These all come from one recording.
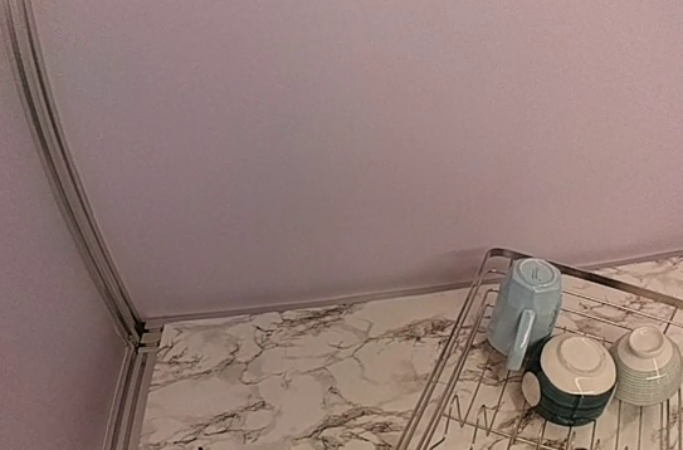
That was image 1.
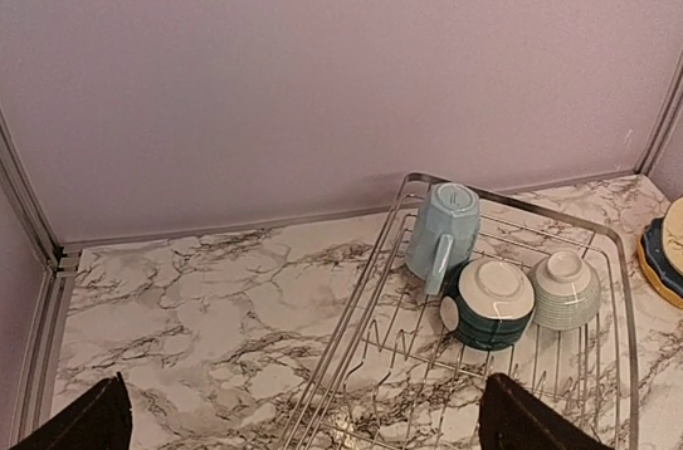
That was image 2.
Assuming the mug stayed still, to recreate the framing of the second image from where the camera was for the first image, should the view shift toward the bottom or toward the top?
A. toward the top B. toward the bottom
B
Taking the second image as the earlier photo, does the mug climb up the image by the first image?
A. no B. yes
A
